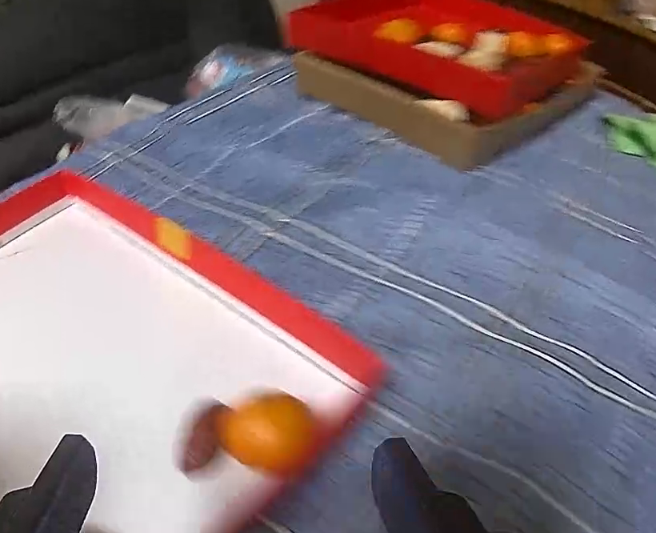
How much greater is the camera distance to point 222,81 than to point 204,486, in mm? Digits only. Answer: 750
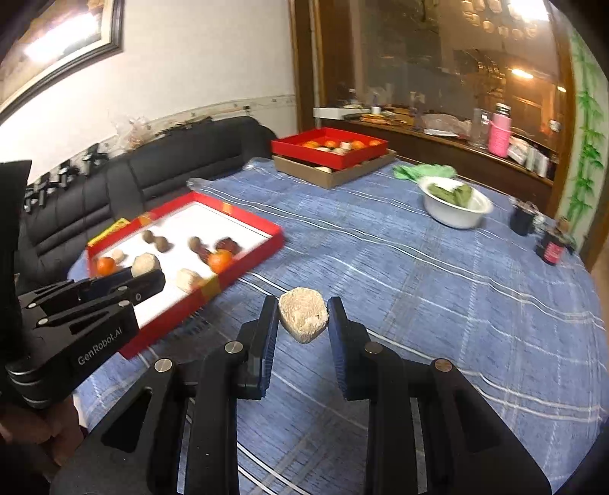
How much greater is the camera distance to point 320,162 than to point 480,240, in mm? Digits only. Answer: 203
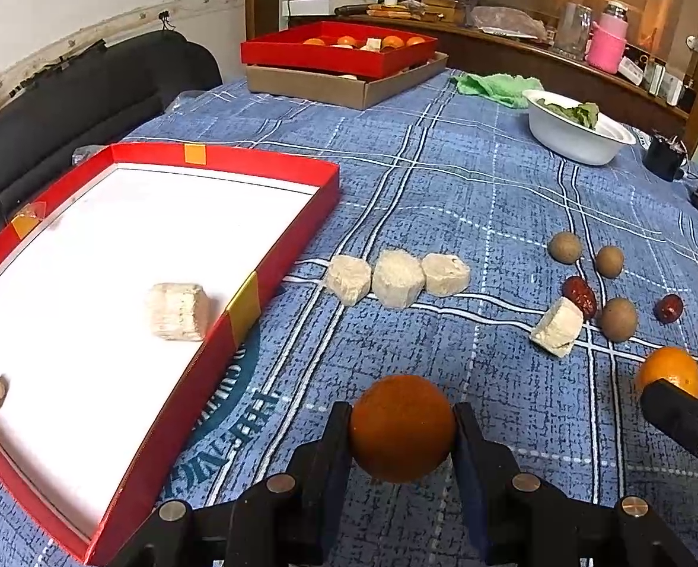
How much greater is the camera distance to point 635,101 than to point 394,330, in mm? Digits only. Answer: 378
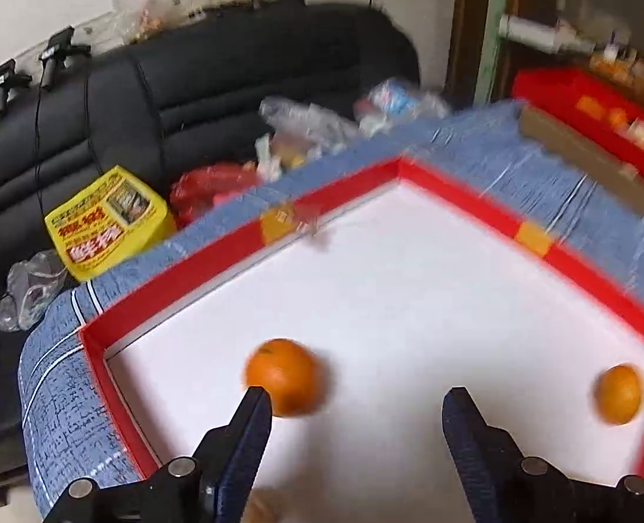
How much greater is the camera distance to point 364,15 than to point 510,517, in mm? Digits only. Answer: 946
